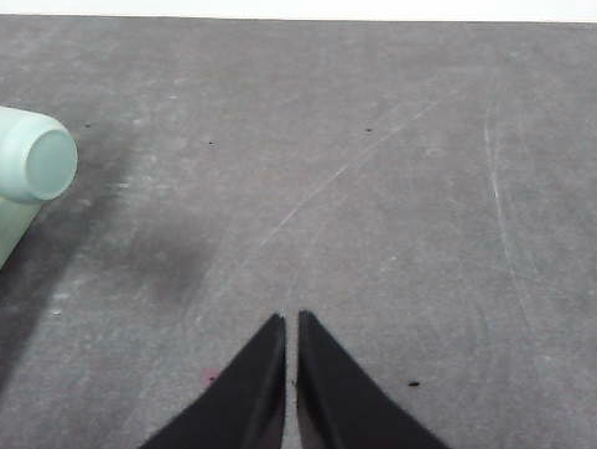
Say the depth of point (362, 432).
77 millimeters
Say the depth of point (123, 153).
406 millimeters
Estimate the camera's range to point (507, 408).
245 millimeters
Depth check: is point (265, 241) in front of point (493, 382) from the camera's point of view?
Nope
